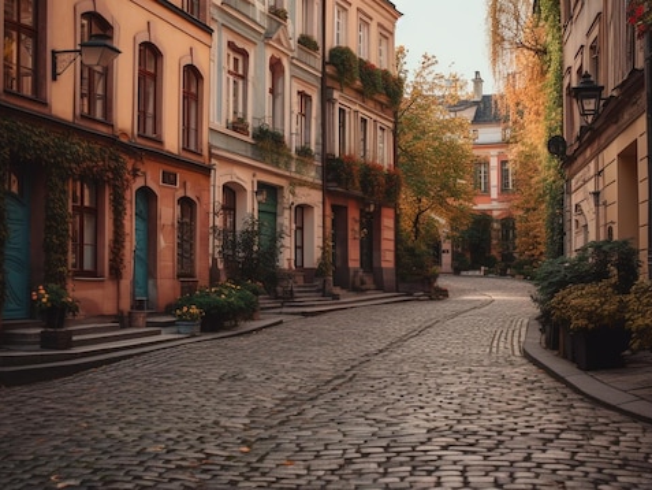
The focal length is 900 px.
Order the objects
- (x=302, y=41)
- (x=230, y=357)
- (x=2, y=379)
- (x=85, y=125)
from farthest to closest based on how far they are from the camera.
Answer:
(x=302, y=41), (x=85, y=125), (x=230, y=357), (x=2, y=379)

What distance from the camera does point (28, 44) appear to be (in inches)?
600

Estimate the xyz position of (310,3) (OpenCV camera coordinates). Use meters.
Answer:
(-0.49, -7.77, 29.07)

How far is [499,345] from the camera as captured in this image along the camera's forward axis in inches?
617

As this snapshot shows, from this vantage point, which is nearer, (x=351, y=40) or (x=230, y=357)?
(x=230, y=357)

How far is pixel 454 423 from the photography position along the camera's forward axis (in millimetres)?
8113

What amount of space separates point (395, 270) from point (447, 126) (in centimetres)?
1132

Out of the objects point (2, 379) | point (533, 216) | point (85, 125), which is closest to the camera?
point (2, 379)

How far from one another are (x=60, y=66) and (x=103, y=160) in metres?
1.93

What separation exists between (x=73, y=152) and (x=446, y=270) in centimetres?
4959

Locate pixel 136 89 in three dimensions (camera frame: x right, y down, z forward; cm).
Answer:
(-390, -318, 1843)

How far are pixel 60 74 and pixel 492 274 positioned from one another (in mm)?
48627

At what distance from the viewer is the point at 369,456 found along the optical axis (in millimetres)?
6798

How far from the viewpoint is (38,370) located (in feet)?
39.0

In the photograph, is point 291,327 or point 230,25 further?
point 230,25

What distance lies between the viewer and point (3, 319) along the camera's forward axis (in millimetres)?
14297

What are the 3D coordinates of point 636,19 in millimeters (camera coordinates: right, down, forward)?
(3645, -2642, 10692)

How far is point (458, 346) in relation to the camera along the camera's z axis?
15.3 m

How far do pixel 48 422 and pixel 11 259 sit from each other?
7.10m

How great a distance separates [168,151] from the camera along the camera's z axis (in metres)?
19.6

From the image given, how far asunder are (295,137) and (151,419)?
783 inches

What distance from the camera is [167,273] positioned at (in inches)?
768

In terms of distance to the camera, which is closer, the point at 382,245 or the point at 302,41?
the point at 302,41
